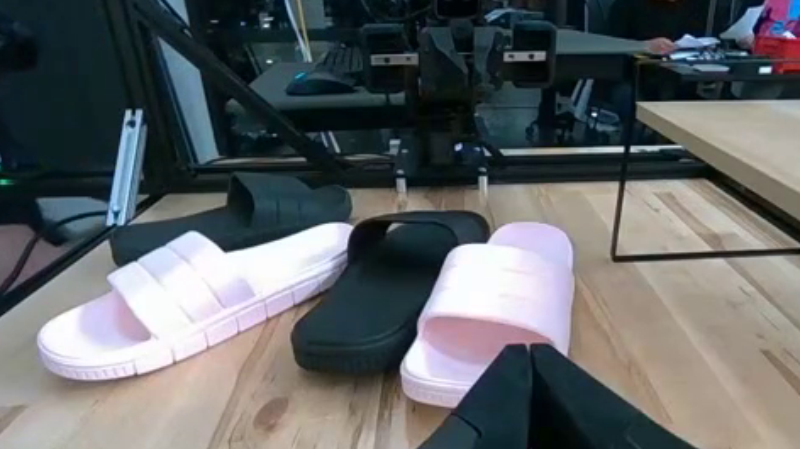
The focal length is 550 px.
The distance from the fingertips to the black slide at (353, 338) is 264 mm.
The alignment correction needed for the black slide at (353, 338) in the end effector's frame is 94 mm left and 109 mm down.
